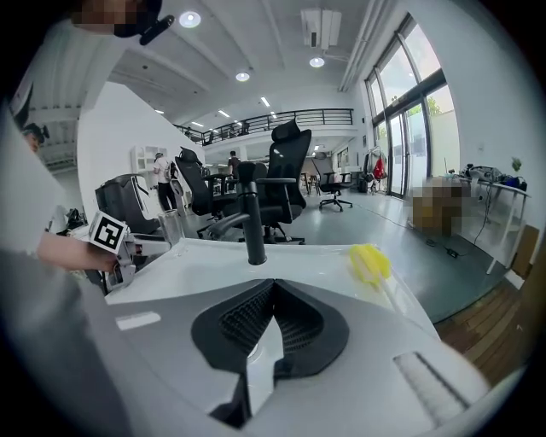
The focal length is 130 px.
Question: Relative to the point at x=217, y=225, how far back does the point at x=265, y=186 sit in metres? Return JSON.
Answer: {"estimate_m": 1.035}

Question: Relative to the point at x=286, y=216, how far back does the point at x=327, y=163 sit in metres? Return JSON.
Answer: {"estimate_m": 1.598}

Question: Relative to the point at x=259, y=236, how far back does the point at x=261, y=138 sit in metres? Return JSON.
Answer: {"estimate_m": 5.040}

